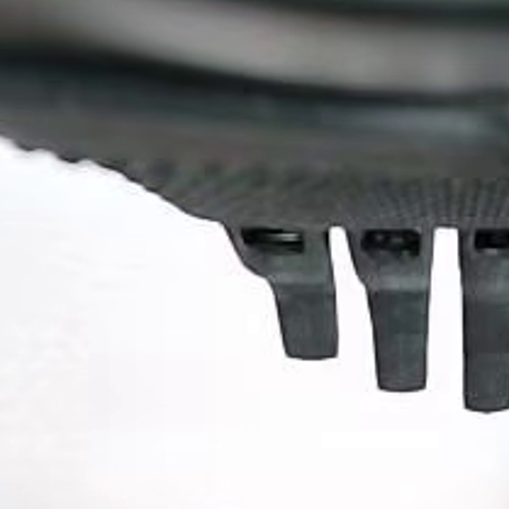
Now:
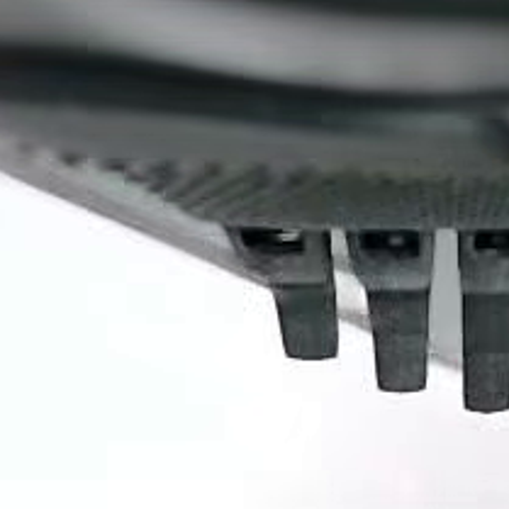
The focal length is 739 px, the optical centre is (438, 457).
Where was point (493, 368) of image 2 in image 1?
on the gripper
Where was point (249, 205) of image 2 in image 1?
on the gripper
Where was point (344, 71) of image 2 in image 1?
on the gripper
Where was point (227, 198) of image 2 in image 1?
on the gripper
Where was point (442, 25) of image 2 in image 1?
on the gripper
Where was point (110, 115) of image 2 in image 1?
on the gripper
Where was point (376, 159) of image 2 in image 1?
on the gripper
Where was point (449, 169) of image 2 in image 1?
on the gripper
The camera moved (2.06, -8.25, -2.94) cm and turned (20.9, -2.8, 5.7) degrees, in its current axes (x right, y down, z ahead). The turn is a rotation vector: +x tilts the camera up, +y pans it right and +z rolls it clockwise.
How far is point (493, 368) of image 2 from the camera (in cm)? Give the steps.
In image 1: it moves with the camera, so can't triangulate
Depth by eye: about 15.6 cm
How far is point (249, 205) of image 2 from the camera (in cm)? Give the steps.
In image 1: it moves with the camera, so can't triangulate
Depth by eye: about 7.9 cm
